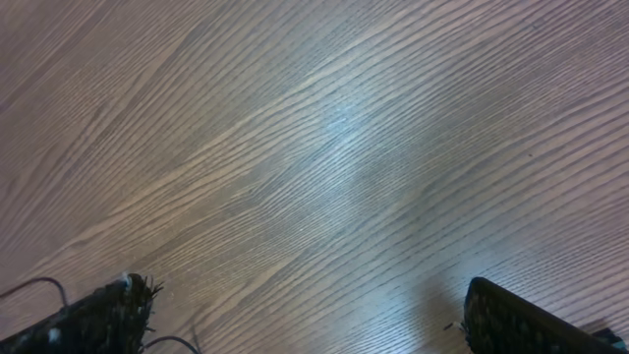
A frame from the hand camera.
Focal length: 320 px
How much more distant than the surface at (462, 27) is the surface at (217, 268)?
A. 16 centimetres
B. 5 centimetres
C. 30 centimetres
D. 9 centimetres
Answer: D.
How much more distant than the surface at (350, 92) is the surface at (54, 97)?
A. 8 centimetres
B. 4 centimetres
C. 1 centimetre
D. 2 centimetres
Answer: A.
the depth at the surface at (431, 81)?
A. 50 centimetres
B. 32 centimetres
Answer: B.
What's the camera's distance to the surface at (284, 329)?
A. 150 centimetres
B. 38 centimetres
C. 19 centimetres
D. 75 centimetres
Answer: B.
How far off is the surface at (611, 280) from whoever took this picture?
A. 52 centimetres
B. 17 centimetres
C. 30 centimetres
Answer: C.
